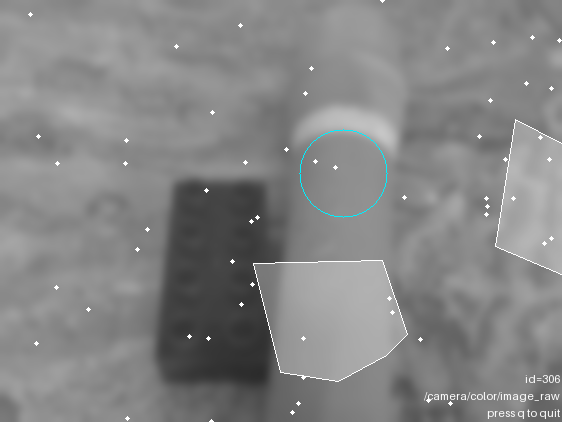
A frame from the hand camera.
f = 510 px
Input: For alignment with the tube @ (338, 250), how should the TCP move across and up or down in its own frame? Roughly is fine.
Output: Right 0.02 metres / up 0.00 metres.
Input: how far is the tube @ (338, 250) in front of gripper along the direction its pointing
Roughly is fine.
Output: 0.06 metres.
